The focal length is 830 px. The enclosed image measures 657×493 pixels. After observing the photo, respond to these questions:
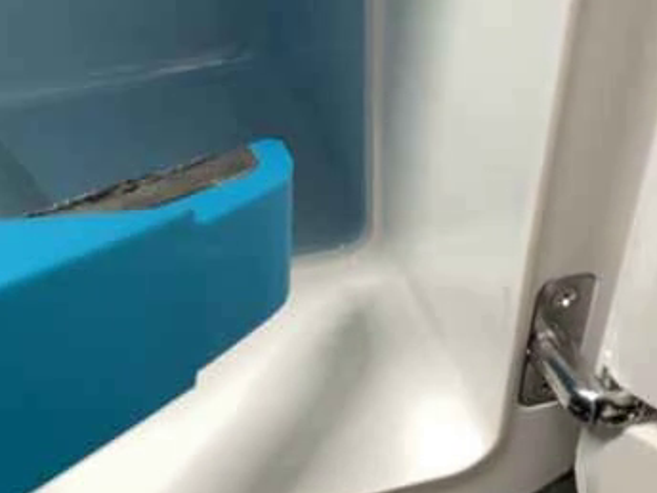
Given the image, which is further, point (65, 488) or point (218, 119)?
point (218, 119)

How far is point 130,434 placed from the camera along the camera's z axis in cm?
20.1

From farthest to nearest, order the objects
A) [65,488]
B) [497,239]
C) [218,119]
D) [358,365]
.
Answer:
[218,119], [358,365], [65,488], [497,239]

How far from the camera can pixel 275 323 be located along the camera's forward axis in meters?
0.230

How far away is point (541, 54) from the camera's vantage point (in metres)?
0.138

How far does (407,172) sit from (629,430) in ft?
0.269

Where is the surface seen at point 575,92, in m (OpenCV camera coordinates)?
(0.040, -0.025, 0.137)

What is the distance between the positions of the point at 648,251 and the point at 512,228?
2.6 cm

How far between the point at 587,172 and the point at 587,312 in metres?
0.030

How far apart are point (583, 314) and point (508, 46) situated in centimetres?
5.3

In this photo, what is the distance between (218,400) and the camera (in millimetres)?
209

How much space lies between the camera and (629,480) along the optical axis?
16.7cm

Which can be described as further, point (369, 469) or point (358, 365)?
point (358, 365)

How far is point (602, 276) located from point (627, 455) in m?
0.037

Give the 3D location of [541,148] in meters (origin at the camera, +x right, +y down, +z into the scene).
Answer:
(0.036, -0.017, 0.144)

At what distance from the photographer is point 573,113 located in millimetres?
139

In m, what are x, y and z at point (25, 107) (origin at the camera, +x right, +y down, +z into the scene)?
(-0.122, -0.056, 0.333)

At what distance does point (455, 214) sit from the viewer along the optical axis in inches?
7.32

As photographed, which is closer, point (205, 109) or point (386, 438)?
point (386, 438)

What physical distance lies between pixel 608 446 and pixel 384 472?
0.049 metres

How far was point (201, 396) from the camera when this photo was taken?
0.210 meters

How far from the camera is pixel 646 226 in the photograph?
141 mm

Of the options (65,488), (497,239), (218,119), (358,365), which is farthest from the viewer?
(218,119)
